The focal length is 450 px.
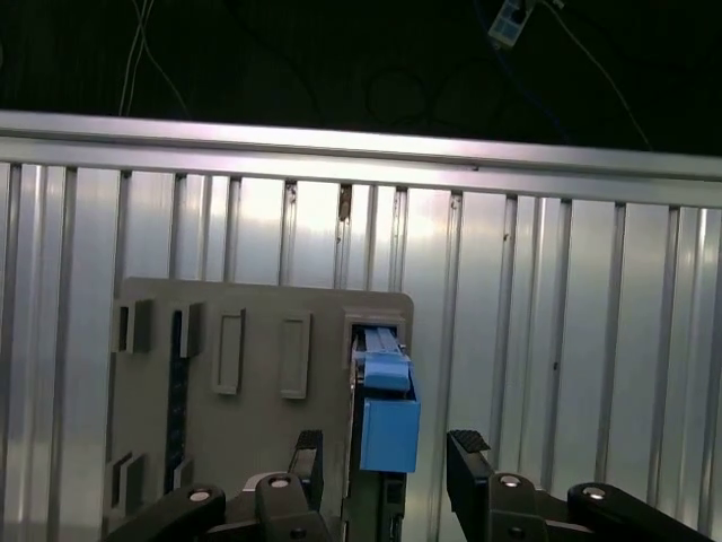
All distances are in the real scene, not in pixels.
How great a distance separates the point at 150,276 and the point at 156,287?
13mm

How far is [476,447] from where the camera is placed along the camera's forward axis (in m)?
0.140

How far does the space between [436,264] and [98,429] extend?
0.898 ft

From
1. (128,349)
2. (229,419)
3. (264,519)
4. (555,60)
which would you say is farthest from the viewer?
(555,60)

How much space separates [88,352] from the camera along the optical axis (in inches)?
12.73

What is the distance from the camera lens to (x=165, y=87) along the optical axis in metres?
1.150

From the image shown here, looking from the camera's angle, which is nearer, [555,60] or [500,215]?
[500,215]

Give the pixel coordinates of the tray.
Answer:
(260, 329)

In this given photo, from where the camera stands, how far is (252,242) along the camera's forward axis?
323mm

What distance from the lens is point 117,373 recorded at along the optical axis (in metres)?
0.317

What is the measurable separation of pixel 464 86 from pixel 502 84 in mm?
99

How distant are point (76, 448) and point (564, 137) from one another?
1.199 meters

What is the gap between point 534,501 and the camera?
103mm

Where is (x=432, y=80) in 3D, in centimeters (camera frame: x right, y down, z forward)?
(19.0, -50.0, 114.1)

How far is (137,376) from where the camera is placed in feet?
1.036

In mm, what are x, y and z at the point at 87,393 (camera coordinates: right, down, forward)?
(-198, 86, 324)

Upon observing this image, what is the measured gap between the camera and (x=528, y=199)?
32.3cm

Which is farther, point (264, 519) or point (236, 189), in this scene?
point (236, 189)

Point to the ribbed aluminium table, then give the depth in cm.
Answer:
[542,340], 32.5 cm
